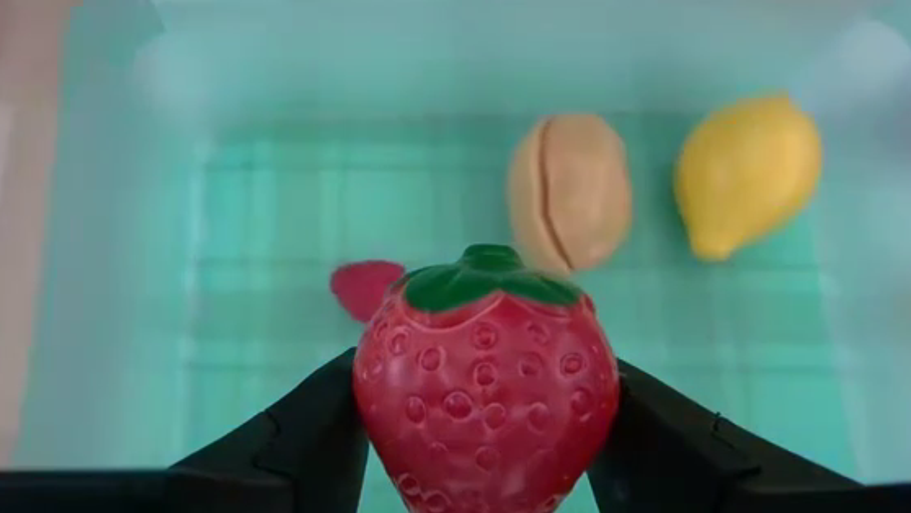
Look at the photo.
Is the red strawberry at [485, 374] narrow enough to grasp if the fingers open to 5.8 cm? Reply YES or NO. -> YES.
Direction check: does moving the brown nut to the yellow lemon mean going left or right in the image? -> right
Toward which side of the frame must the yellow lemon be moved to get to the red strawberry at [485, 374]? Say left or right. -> left
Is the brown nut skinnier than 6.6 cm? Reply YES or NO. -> YES.
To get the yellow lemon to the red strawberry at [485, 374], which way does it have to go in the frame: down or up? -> down
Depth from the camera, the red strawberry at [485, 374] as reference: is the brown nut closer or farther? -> farther
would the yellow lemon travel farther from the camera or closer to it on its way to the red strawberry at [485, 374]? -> closer
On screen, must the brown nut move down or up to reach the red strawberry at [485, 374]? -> down
